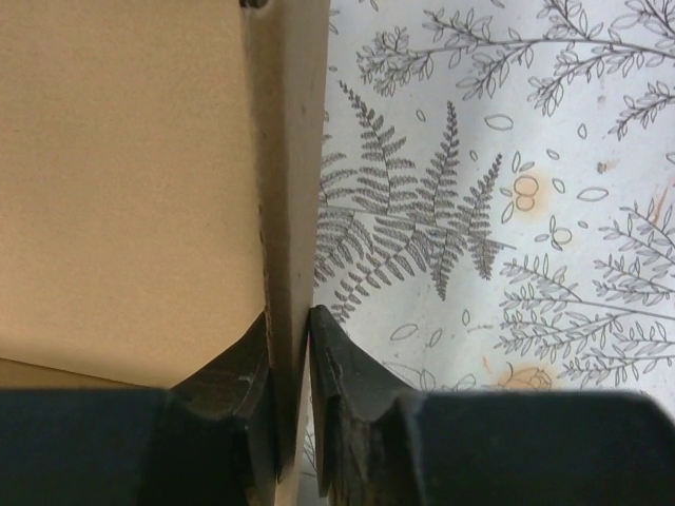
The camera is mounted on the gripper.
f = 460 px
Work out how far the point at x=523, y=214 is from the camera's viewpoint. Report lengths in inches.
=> 7.3 in
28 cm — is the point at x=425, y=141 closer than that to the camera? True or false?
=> true
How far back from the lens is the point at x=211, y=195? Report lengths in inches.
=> 5.6 in
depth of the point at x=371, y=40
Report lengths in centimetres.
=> 18.0 cm
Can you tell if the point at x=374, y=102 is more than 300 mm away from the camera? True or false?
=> false
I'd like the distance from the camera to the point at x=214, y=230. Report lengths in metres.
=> 0.148 m
